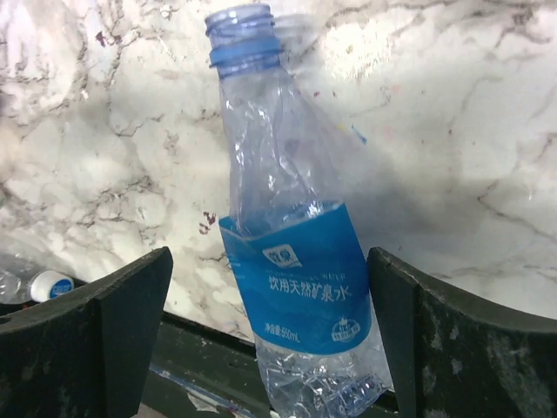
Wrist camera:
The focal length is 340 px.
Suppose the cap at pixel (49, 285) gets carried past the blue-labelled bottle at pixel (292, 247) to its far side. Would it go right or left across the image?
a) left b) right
b
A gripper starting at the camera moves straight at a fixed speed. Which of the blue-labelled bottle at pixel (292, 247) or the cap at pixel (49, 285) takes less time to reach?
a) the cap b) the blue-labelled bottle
b
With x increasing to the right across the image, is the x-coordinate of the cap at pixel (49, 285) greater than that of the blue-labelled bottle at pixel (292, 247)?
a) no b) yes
a
